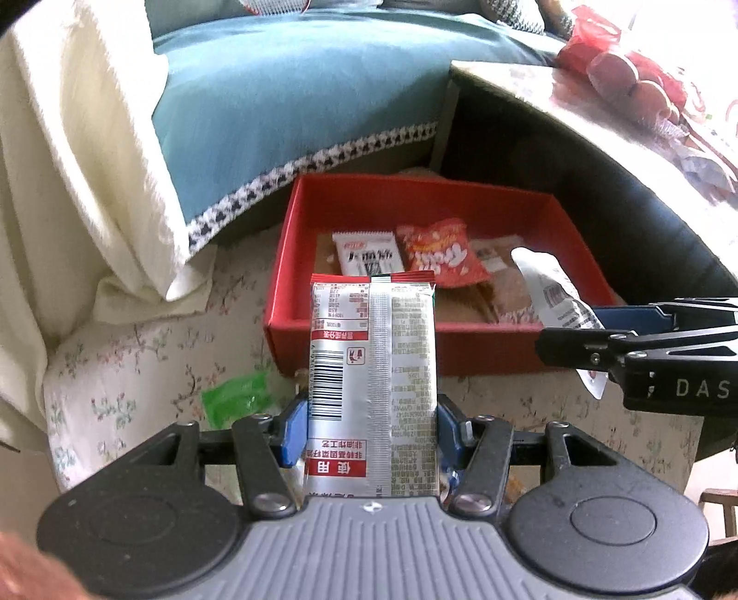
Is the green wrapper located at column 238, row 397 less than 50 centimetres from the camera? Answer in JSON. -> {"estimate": true}
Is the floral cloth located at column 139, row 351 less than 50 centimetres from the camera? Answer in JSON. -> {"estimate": true}
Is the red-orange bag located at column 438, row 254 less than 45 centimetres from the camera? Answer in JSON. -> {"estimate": true}
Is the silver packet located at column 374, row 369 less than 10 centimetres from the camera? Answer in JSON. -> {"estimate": false}
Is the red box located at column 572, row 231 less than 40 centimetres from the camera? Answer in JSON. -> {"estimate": true}
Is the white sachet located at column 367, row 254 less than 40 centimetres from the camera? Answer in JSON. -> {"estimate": true}
